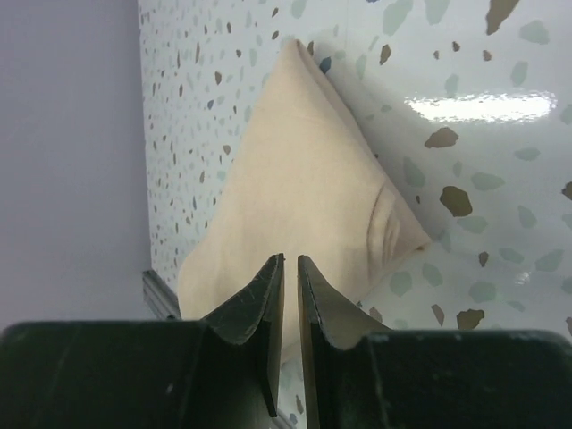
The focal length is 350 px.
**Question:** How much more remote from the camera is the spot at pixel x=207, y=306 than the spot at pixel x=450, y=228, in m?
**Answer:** around 0.137 m

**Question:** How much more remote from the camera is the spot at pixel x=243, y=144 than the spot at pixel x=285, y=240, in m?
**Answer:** around 0.048 m

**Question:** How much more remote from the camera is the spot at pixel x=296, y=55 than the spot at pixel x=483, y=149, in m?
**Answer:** around 0.067 m

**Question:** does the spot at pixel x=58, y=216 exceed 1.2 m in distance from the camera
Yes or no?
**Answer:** no

